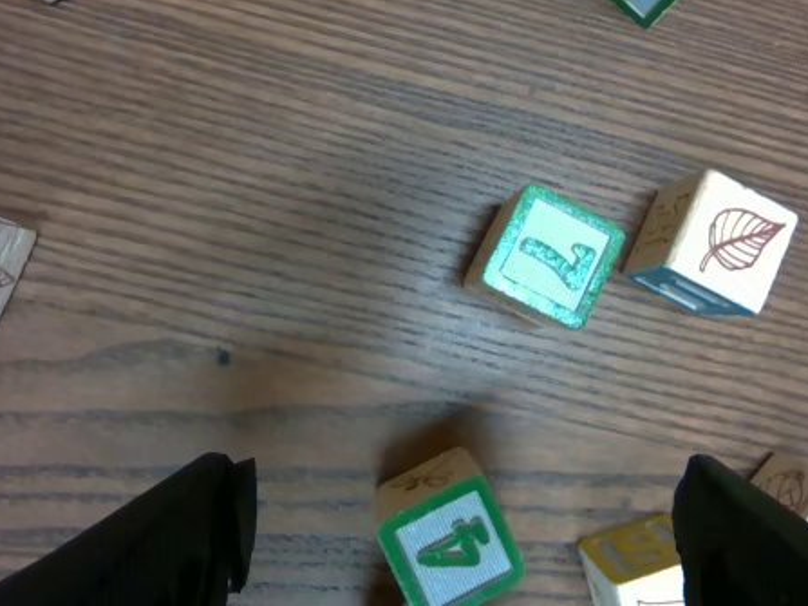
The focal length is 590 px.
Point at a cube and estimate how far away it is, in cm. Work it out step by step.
Position in the image: (718, 228)
Edge pixels: (650, 214), (774, 276)
Size in pixels = sqrt((774 - 650)^2 + (276 - 214)^2) = 139 px
True size ≈ 3.8 cm
Distance = focal length * true size / size in pixels = 590 * 3.8 / 139 = 16.1 cm
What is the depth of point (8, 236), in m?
0.153
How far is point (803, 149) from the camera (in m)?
0.195
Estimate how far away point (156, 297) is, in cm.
16.9
